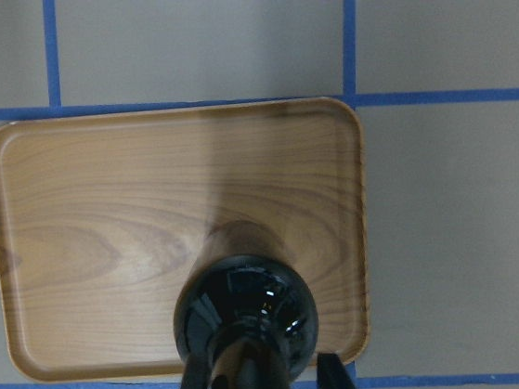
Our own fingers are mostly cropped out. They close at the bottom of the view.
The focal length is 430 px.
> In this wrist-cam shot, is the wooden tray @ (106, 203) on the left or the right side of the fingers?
Left for the wooden tray.
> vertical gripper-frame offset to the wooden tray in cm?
Offset is 5.3 cm up.
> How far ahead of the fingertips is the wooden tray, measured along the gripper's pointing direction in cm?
21.0 cm ahead.
